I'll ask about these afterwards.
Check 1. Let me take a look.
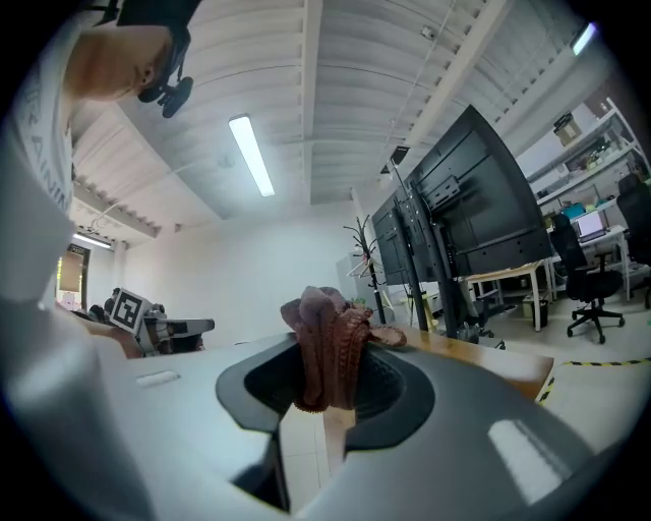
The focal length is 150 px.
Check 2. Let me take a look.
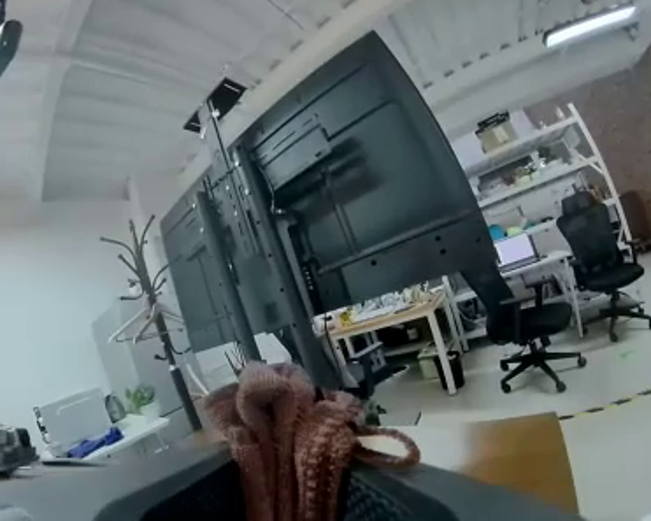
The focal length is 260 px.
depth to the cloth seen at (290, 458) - 7.2 centimeters
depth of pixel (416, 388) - 216.9 centimeters
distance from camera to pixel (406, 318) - 204.7 centimeters
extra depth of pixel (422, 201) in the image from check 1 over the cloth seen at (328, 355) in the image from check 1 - 60.1 centimeters
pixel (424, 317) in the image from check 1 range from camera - 76.3 centimeters
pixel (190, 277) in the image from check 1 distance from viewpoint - 224.0 centimeters
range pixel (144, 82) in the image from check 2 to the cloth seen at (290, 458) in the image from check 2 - 232.8 centimeters
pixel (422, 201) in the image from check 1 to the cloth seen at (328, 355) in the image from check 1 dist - 84.1 centimeters
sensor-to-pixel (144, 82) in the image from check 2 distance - 151.4 centimeters
